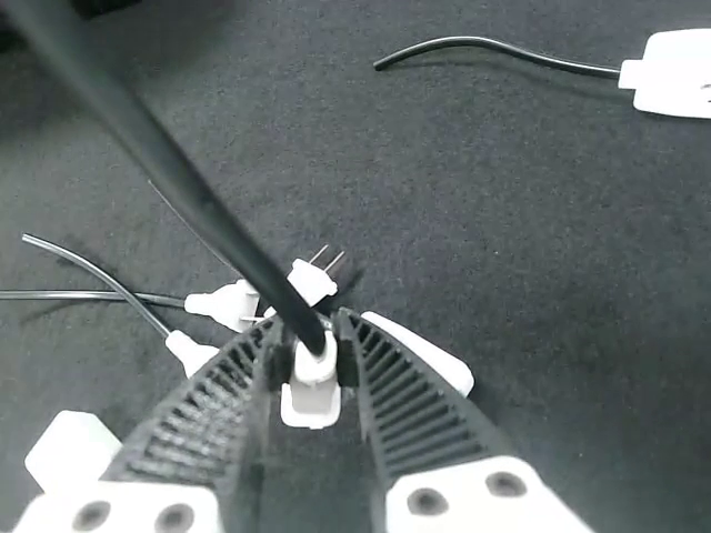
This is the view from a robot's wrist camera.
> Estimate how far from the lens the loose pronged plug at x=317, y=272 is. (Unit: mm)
approximately 220 mm
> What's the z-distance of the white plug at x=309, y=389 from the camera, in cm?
approximately 12.2 cm
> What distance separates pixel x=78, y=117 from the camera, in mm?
approximately 370 mm
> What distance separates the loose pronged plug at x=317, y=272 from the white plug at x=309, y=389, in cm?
approximately 10.1 cm
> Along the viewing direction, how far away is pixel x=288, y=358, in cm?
approximately 12.0 cm
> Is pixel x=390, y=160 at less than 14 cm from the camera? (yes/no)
no
